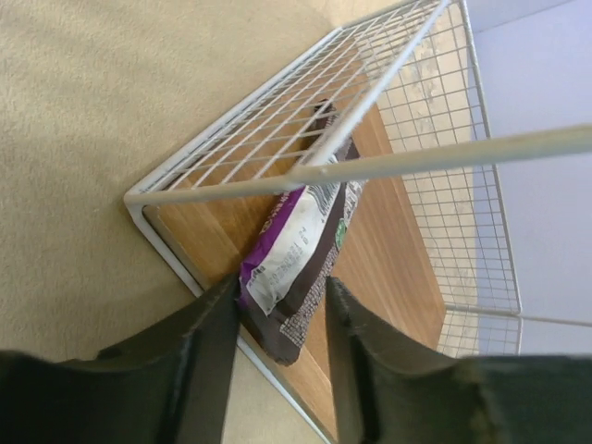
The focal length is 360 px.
1. Report the depth value at pixel (182, 320). Measure in millimeters. Return JSON.
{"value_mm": 95}
2. Looking at this photo, what's the depth of pixel (264, 398)? Measure in millimeters. Return JSON.
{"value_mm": 183}
3. camera to pixel (499, 103) distance pls
Measure in millimeters. Return JSON.
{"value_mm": 555}
4. Going by depth from the camera, is pixel (536, 123) the nearer one relative to pixel (308, 352)? Return JSON.
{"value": false}
5. Guess how far pixel (519, 167) is from the lens. Measure in millimeters. Return JSON.
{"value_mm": 540}
6. How far is pixel (135, 350) from where the picture was taken? Measure in millimeters. Return JSON.
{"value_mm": 74}
